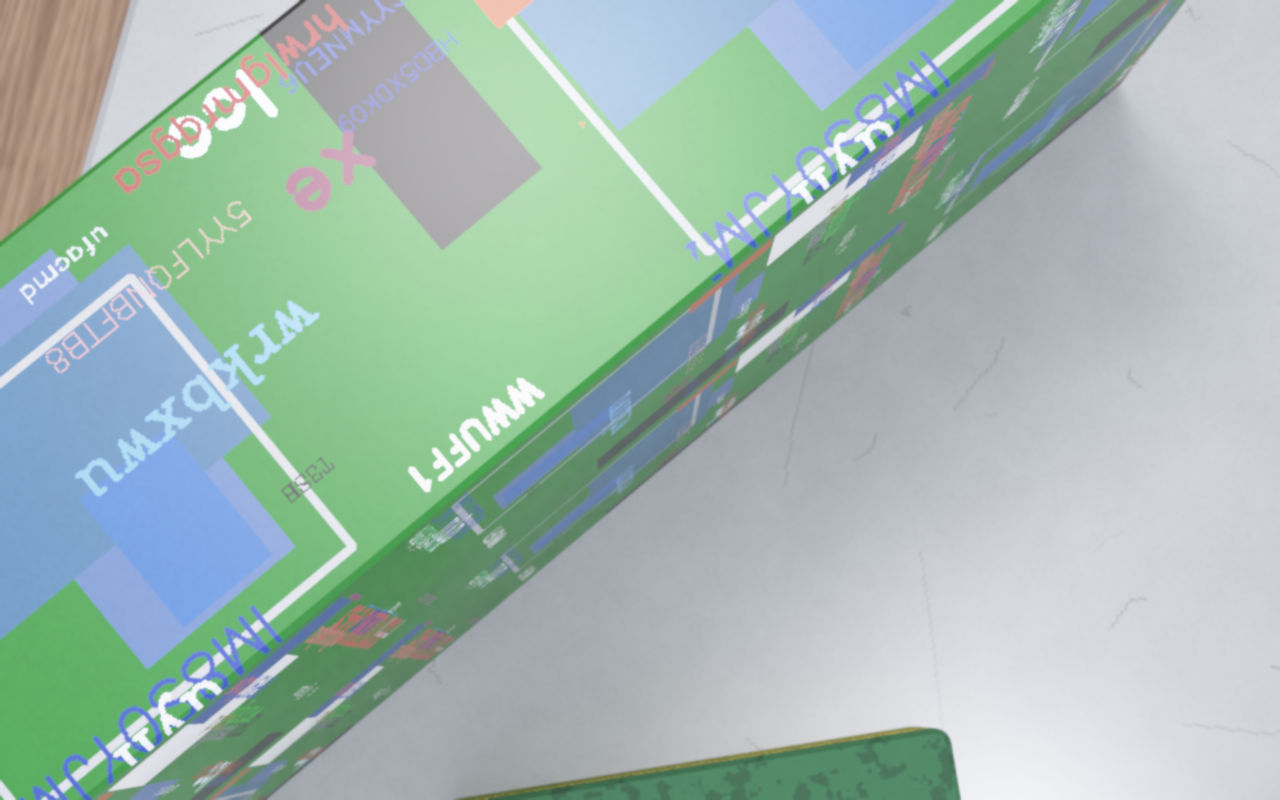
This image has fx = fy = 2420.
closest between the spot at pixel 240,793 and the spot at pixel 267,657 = spot at pixel 267,657
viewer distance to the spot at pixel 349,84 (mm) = 286
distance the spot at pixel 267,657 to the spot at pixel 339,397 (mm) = 31
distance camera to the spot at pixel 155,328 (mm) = 282
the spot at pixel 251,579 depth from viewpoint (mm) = 278
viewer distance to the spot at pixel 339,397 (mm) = 281
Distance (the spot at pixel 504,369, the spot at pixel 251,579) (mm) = 38
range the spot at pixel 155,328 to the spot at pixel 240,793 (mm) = 151
